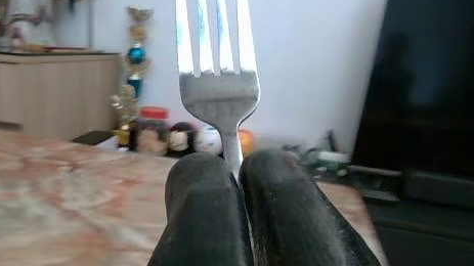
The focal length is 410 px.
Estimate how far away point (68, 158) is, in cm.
82.5
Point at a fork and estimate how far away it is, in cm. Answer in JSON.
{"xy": [222, 97], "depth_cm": 11.7}
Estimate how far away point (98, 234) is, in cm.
49.8
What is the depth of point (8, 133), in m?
0.940
